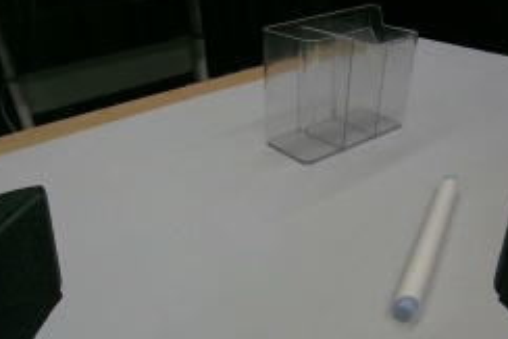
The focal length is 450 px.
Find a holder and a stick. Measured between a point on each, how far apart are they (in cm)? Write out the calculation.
Holder: at (338, 84), depth ~ 36.8 cm
Stick: at (427, 248), depth ~ 27.0 cm
Difference in the image plane ~ 13.3 cm
Depth difference = 36.8 - 27.0 = 9.8 cm
Distance = sqrt(difference in the image plane**2 + depth difference**2) = sqrt(13.3**2 + 9.8**2) = 16.5 cm
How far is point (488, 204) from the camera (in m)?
0.324
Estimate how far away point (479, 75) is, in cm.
55.1
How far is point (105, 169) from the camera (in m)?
0.407
